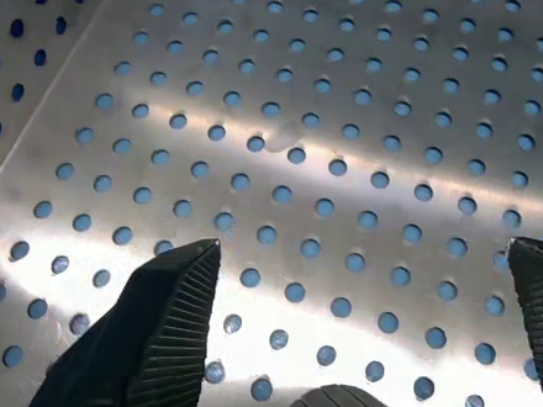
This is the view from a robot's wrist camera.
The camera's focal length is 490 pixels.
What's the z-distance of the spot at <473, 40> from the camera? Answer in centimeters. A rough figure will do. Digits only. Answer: 23
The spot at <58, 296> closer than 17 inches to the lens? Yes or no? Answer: Yes.
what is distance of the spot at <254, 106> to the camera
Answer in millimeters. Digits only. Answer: 222
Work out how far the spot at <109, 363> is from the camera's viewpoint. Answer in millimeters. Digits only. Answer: 65
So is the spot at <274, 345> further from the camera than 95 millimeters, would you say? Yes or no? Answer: Yes.
